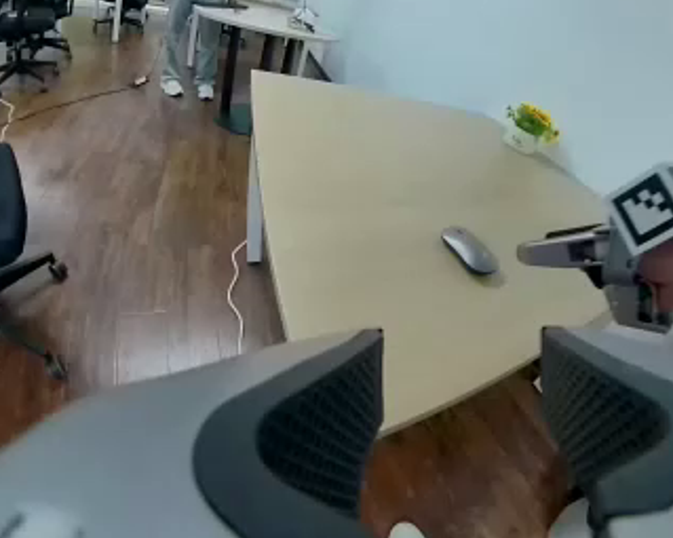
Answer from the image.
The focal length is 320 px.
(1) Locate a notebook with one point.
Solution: No notebook in view.
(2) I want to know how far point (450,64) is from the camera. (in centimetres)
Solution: 139.8 cm.
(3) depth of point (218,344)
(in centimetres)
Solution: 113.8 cm.
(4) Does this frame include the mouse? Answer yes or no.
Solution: Yes.
